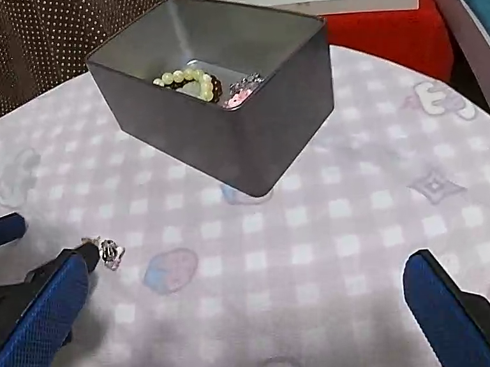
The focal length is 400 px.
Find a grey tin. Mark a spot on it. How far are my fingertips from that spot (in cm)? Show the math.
Where the fingertips would meet: pixel (247, 252), depth ≈ 12.9 cm
Grey tin: pixel (284, 118), depth ≈ 21.6 cm
Ahead = object depth - fingertip depth = 21.6 - 12.9 = 8.7 cm
Right of the fingertips ≈ 2.1 cm
Down from the fingertips ≈ -5.1 cm
Straight-line distance = √(ahead² + right² + down²) = √(8.7² + 2.1² + (-5.1)²) = 10.3 cm
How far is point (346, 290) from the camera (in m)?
0.178
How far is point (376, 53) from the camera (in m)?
1.065
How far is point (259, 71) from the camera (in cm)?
29.9
